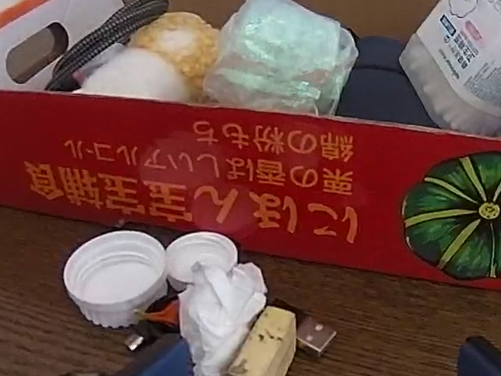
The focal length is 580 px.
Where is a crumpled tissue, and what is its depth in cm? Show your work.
Position in the image: (220, 309)
Endpoints: (180, 302), (246, 337)
Size in pixels = √((246 - 180)² + (337 - 302)²) = 75 px
Physical size ≈ 2.3 cm
Distance = focal length × physical size / size in pixels = 580 × 2.3 / 75 = 17.8 cm
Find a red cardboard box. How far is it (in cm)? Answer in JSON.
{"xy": [185, 177], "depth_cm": 22.1}
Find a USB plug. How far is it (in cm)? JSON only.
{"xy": [317, 336], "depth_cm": 20.4}
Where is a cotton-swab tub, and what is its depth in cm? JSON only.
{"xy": [488, 36], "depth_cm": 25.0}
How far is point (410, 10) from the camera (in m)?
0.385
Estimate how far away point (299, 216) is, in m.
0.222
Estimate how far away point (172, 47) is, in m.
0.283
